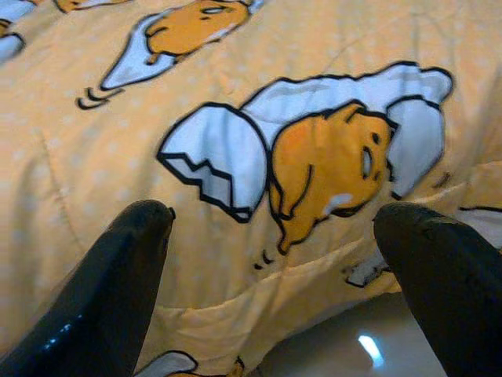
Estimate the printed yellow character at (328, 156)'s real width, not how big it looks in the image. In m, please. Roughly is fine. Probably around 0.15 m.
Which is nearest the camera out of the yellow fabric and the printed yellow character at (328, 156)? The nearer one is the yellow fabric.
